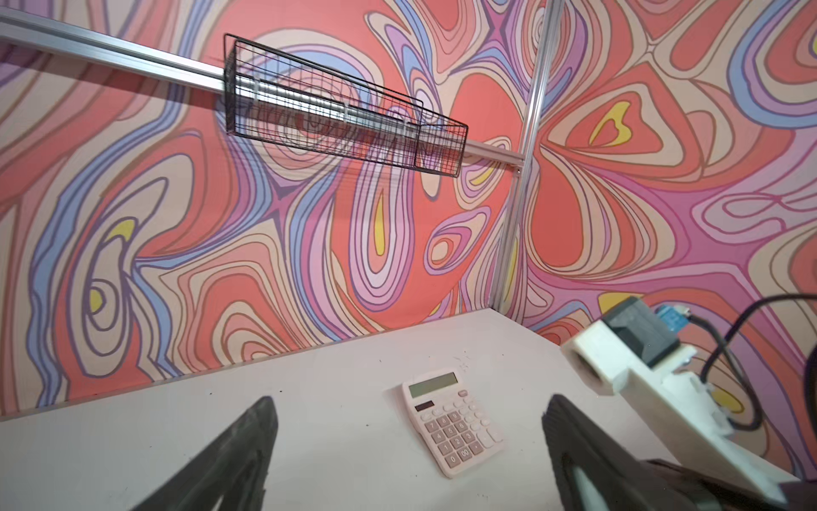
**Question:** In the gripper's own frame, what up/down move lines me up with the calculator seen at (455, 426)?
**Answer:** down: 32.5cm

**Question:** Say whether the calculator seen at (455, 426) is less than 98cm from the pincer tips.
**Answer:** yes

